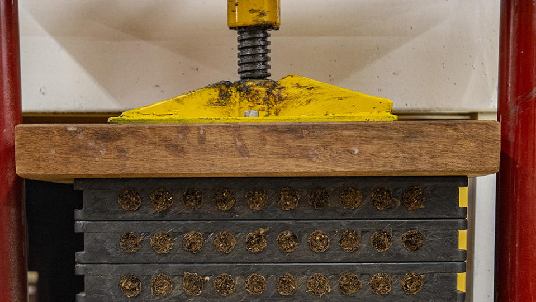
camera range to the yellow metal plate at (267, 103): 57 centimeters
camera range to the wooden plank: 49 centimeters
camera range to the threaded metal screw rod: 60 centimeters
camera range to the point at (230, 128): 49 centimeters
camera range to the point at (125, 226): 52 centimeters
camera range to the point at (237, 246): 52 centimeters
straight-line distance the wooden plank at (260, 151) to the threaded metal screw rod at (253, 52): 13 centimeters
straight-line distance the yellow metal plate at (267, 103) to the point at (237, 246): 13 centimeters
